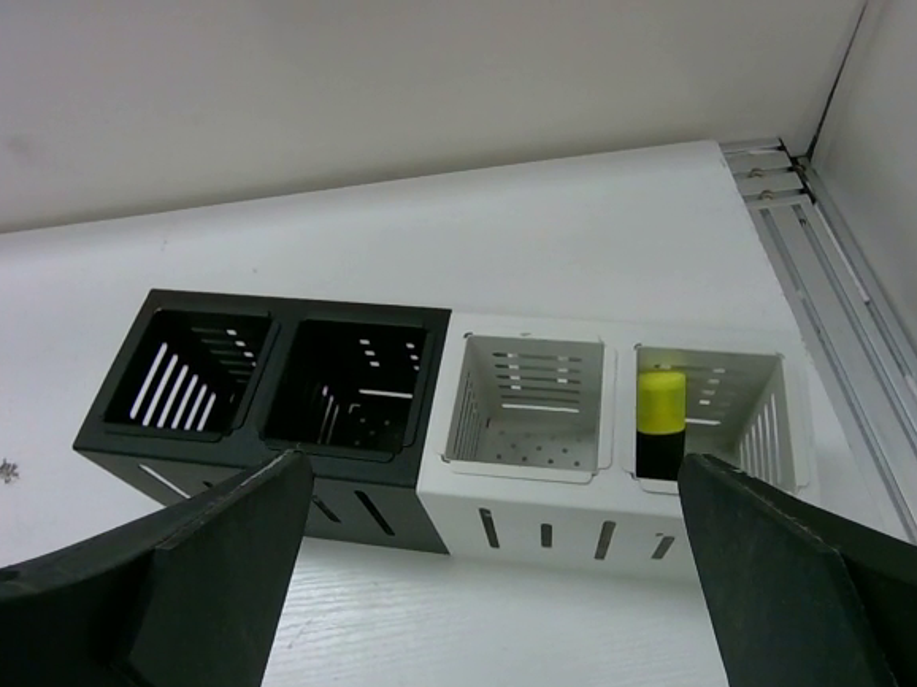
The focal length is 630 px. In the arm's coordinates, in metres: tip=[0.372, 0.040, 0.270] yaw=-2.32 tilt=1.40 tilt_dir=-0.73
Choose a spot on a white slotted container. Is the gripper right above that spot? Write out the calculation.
White slotted container: pixel (525, 475)
Going straight down, the gripper lands at: (527, 642)
Offset right in the picture ≈ 0.005 m
Offset up in the picture ≈ 0.055 m
Picture right, in the arm's axes = (cos(yaw), sin(yaw)) = (cos(-2.32), sin(-2.32)) = (-0.681, -0.732)
Picture up, in the arm's axes = (-sin(yaw), cos(yaw)) = (0.732, -0.681)
Move = offset right · picture right + offset up · picture up = 0.005 · (-0.681, -0.732) + 0.055 · (0.732, -0.681) = (0.037, -0.041) m
New position = tip + move = (0.372, 0.040) + (0.037, -0.041) = (0.409, -0.001) m
Distance to move = √(0.037² + (-0.041)²) = 0.055 m
Lined up (within 0.02 m)? 0.055 ≥ 0.02, so no
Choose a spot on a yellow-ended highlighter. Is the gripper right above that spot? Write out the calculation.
Yellow-ended highlighter: pixel (660, 387)
Going straight down, the gripper lands at: (527, 642)
Offset right in the picture ≈ 0.078 m
Offset up in the picture ≈ 0.110 m
Picture right, in the arm's axes = (cos(yaw), sin(yaw)) = (cos(-2.32), sin(-2.32)) = (-0.681, -0.732)
Picture up, in the arm's axes = (-sin(yaw), cos(yaw)) = (0.732, -0.681)
Move = offset right · picture right + offset up · picture up = 0.078 · (-0.681, -0.732) + 0.110 · (0.732, -0.681) = (0.027, -0.132) m
New position = tip + move = (0.372, 0.040) + (0.027, -0.132) = (0.399, -0.092) m
Distance to move = √(0.027² + (-0.132)²) = 0.135 m
Lined up (within 0.02 m)? 0.135 ≥ 0.02, so no
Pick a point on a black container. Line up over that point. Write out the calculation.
Black container: pixel (222, 381)
Going straight down, the gripper lands at: (527, 642)
Offset right in the picture ≈ -0.203 m
Offset up in the picture ≈ 0.159 m
Picture right, in the arm's axes = (cos(yaw), sin(yaw)) = (cos(-2.32), sin(-2.32)) = (-0.681, -0.732)
Picture up, in the arm's axes = (-sin(yaw), cos(yaw)) = (0.732, -0.681)
Move = offset right · picture right + offset up · picture up = -0.203 · (-0.681, -0.732) + 0.159 · (0.732, -0.681) = (0.255, 0.040) m
New position = tip + move = (0.372, 0.040) + (0.255, 0.040) = (0.627, 0.080) m
Distance to move = √(0.255² + 0.040²) = 0.258 m
Lined up before the move (within 0.02 m)? 0.258 ≥ 0.02, so no
